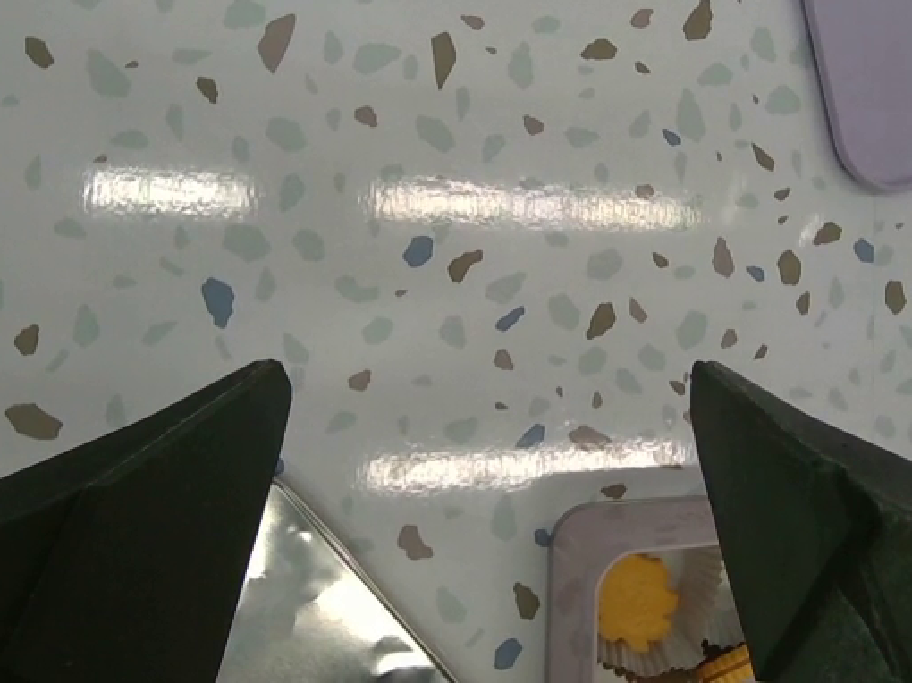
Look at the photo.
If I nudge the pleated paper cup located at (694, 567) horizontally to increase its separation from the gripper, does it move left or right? right
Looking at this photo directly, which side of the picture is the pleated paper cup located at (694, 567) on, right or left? right
